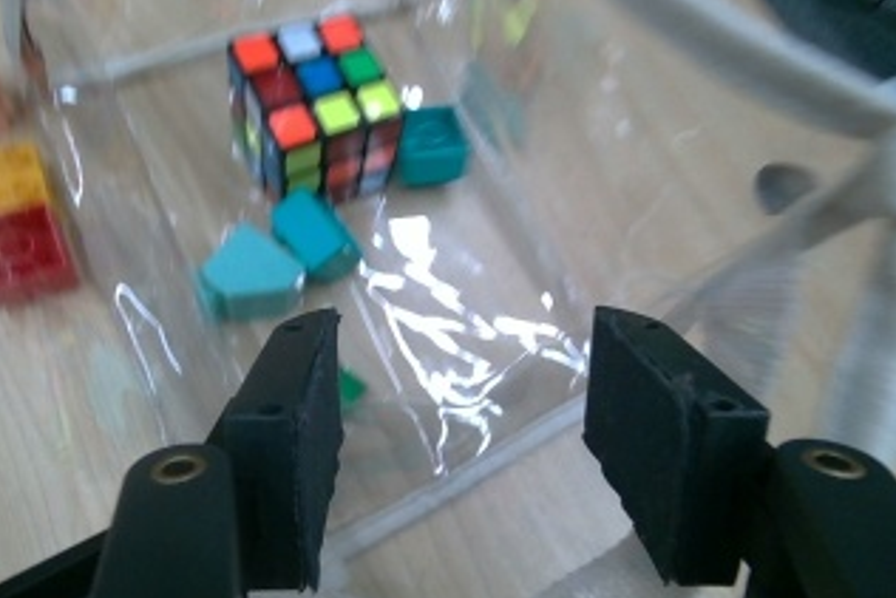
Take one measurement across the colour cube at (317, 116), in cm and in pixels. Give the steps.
Physical span: about 7.3 cm
Endpoints: (301, 25), (333, 200)
Apparent span = sqrt((333 - 301)^2 + (200 - 25)^2) = 178 px
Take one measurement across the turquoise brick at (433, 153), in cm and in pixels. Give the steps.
Physical span: about 3.6 cm
Endpoints: (433, 109), (433, 185)
Apparent span = 185 - 109 = 76 px
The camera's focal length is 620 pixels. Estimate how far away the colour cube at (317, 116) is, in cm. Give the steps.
Distance = focal length * physical span / apparent span = 620 * 7.3 / 178 = 25.4 cm
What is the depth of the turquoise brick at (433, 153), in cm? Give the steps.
Distance = focal length * physical span / apparent span = 620 * 3.6 / 76 = 29.4 cm
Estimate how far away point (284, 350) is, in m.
0.090
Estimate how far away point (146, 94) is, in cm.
29.3
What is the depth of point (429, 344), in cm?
27.9
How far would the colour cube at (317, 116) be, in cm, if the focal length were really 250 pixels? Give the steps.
Distance = focal length * physical span / apparent span = 250 * 7.3 / 178 = 10.3 cm
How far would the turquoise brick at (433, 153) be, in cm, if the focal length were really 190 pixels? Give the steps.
Distance = focal length * physical span / apparent span = 190 * 3.6 / 76 = 9.0 cm
